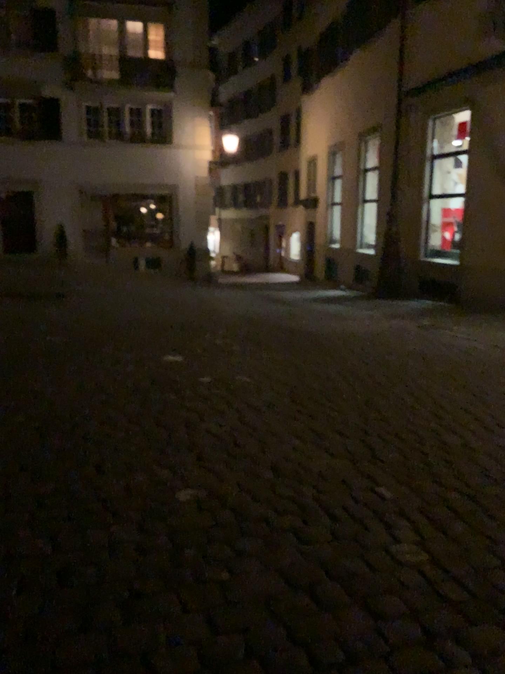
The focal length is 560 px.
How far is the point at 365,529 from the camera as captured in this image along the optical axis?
2557 mm

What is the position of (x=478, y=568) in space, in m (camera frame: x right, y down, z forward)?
(0.92, 0.97, 2.29)

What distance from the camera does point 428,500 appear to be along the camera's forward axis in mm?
2859

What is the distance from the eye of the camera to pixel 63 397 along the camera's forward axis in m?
4.27

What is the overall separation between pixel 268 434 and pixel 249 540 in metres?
1.29

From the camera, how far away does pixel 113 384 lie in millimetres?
4656

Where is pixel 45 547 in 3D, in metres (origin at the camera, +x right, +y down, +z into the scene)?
(-0.85, 0.90, 2.32)

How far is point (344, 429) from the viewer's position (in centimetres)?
384

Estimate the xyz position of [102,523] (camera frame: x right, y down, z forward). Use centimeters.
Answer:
(-66, 86, 251)

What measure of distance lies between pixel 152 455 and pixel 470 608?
1.86 metres

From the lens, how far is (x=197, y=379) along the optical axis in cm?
491

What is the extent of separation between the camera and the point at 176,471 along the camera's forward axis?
121 inches

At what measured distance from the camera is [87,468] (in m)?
3.06

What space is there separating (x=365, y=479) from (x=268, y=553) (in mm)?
916

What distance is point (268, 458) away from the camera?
3309 mm
